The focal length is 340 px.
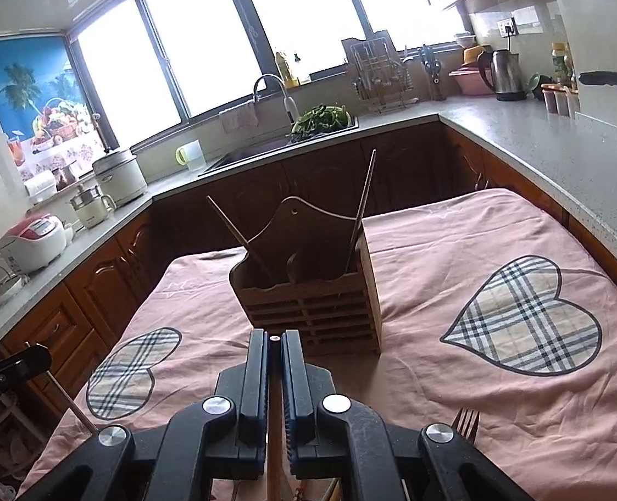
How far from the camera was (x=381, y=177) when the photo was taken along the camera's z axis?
4.666ft

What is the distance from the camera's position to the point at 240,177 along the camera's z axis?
149.6cm

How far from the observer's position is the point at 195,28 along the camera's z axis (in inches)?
71.46

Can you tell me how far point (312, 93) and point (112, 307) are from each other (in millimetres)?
1514

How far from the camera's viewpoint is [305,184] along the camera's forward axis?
1486 millimetres

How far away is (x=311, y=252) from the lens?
385 millimetres

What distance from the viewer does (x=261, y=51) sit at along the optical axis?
1853 mm

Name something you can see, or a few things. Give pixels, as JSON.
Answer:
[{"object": "reddish-brown chopstick", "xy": [274, 467]}]

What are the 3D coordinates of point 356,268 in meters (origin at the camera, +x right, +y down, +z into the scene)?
(0.051, 0.019, 0.357)

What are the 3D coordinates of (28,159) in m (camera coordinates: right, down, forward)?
(-1.656, -0.558, 1.456)

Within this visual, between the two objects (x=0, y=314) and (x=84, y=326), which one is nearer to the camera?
(x=0, y=314)

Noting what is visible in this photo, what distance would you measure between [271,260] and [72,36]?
9.102 feet

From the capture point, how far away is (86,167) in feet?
6.425

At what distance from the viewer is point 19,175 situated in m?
1.296

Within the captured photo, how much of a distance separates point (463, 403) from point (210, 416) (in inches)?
11.68

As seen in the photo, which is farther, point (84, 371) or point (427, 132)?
point (427, 132)

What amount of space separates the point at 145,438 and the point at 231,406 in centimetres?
2.3

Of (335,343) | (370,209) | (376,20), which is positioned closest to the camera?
(335,343)
